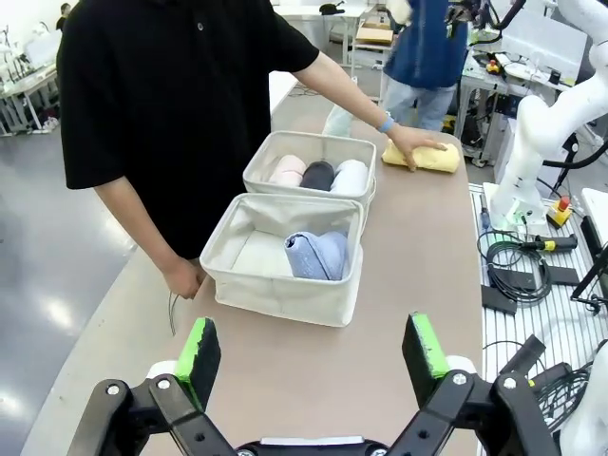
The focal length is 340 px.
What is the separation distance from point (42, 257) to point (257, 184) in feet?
7.275

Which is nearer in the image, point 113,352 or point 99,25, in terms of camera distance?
point 99,25

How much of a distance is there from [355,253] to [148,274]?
5.373ft

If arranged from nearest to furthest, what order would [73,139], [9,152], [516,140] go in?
[73,139] → [516,140] → [9,152]

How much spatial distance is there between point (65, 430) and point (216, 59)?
1736 millimetres

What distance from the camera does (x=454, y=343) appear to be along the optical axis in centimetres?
59.6

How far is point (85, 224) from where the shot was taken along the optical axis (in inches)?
87.33

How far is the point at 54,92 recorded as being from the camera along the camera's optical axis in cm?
388.2

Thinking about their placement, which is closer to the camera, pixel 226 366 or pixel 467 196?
pixel 226 366

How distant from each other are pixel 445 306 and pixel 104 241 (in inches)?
86.15

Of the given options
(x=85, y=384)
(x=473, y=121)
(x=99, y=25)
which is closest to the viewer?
(x=99, y=25)

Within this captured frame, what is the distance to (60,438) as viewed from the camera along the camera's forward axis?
114.6cm

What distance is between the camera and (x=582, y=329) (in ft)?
2.336

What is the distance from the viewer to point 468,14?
2.347 ft

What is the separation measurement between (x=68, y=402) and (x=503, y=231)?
80.18 inches

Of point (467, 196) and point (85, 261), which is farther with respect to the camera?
point (85, 261)

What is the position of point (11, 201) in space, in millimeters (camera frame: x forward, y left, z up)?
(2518, 2874, 296)

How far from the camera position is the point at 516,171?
897mm

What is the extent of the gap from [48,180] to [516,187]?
11.970 feet

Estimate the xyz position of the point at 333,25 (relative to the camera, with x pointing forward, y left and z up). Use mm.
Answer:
(3908, -407, 2685)

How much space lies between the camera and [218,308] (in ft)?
2.208

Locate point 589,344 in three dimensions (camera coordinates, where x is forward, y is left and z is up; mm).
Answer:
(677, -798, -313)

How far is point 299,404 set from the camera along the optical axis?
535 mm
